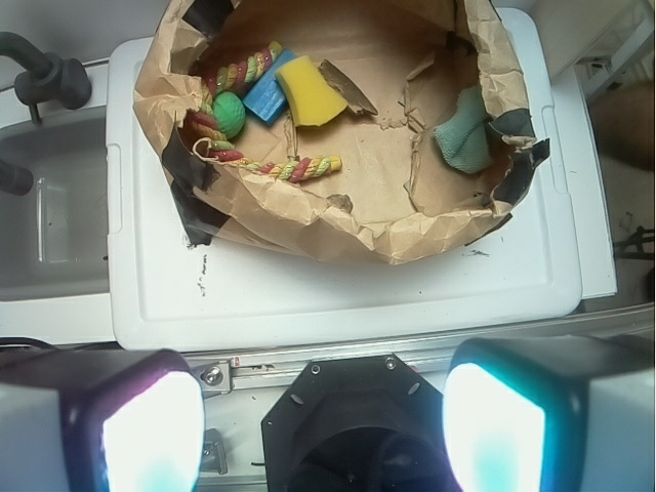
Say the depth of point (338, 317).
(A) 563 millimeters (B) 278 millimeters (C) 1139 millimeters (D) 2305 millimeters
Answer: (B) 278 millimeters
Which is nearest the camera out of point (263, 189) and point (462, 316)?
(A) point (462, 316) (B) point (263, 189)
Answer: (B) point (263, 189)
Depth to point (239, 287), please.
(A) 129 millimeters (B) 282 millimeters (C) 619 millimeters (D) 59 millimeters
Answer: (B) 282 millimeters
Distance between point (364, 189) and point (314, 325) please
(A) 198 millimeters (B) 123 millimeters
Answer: (B) 123 millimeters
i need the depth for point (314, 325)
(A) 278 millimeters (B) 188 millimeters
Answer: (A) 278 millimeters
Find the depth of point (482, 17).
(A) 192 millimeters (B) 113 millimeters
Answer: (A) 192 millimeters
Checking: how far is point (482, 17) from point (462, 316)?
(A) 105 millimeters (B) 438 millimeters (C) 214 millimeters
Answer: (C) 214 millimeters
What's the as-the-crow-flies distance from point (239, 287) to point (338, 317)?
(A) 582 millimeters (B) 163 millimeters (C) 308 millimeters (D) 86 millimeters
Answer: (D) 86 millimeters
